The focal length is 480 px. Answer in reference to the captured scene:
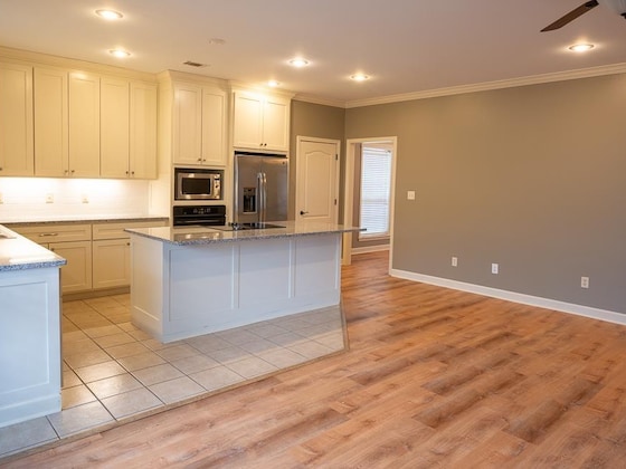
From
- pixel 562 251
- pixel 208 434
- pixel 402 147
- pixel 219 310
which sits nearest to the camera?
pixel 208 434

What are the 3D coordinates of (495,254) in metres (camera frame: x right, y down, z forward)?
(2.18, 0.23, 5.85)

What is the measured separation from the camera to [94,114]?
5188 millimetres

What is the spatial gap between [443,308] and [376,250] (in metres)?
4.12

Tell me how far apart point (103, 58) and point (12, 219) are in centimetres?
189

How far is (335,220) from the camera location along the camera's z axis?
764cm

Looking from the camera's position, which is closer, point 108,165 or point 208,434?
point 208,434

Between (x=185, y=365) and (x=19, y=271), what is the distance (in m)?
1.35

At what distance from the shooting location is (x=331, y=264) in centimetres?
510

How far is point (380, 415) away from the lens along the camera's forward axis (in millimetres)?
2808

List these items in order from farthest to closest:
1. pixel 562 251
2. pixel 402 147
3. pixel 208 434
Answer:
pixel 402 147 → pixel 562 251 → pixel 208 434

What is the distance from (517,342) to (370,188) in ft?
17.8

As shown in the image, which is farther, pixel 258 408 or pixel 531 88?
pixel 531 88

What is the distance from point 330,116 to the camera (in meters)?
7.31

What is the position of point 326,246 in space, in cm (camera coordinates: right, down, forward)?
(14, 12, 503)

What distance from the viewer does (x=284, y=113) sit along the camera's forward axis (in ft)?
21.5

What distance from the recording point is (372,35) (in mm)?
3980

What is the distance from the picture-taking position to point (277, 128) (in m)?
6.49

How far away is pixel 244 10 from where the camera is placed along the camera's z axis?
135 inches

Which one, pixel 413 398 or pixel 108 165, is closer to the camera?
pixel 413 398

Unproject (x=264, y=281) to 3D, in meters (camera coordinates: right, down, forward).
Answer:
(-0.45, 0.44, 4.48)

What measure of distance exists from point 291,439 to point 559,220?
13.5 ft

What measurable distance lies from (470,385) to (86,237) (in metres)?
3.96
